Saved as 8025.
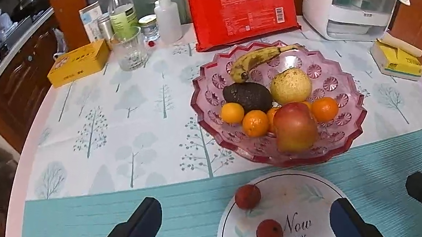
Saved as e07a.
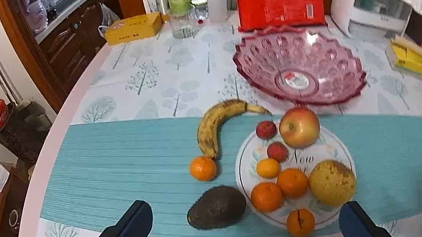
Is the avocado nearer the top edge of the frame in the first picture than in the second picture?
yes

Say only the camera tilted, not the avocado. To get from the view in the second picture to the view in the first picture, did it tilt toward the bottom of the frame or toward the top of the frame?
toward the bottom of the frame

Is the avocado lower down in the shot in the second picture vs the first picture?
yes

